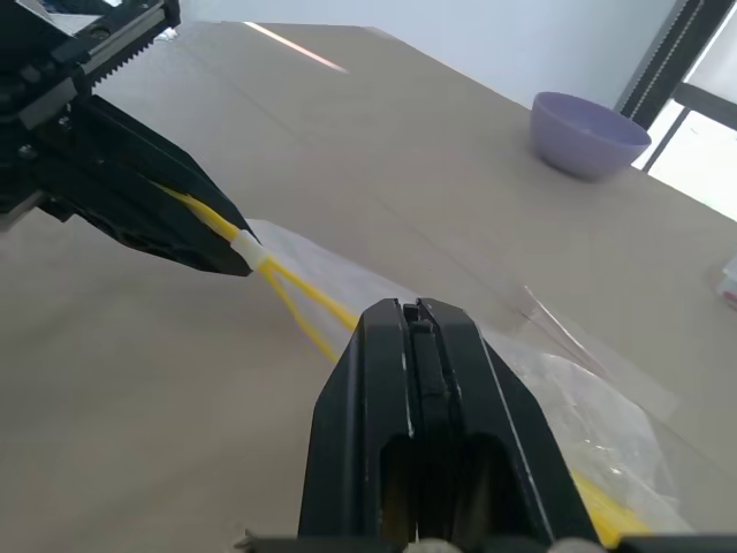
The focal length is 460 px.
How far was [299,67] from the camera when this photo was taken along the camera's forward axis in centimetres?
54.5

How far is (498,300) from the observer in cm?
29.6

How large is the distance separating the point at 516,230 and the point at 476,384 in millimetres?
328

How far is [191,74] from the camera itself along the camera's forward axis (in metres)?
0.45

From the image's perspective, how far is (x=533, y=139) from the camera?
0.52 metres

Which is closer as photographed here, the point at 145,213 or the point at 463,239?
the point at 145,213

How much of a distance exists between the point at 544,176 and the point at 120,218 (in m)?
0.43

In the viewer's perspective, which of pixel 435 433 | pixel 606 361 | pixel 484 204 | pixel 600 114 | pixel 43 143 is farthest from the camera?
pixel 600 114

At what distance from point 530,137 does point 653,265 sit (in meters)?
0.24

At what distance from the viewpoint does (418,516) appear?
6.4cm

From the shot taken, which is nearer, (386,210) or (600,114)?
(386,210)

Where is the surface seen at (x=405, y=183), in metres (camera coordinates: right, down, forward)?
(0.035, -0.079, 0.385)

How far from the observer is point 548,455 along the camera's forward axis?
0.192 feet

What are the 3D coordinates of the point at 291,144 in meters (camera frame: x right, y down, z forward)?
(-0.062, -0.113, 0.387)

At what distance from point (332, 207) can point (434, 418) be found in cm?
27.8

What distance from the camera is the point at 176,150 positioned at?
0.514 ft

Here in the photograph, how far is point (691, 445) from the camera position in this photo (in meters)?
0.24

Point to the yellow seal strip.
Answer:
[311,293]
